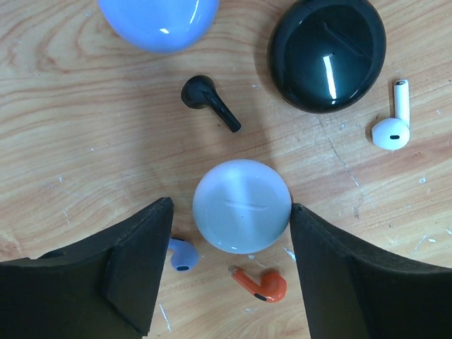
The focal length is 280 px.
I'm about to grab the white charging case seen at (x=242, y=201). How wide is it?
1.8 inches.

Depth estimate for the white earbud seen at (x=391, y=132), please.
5.1 inches.

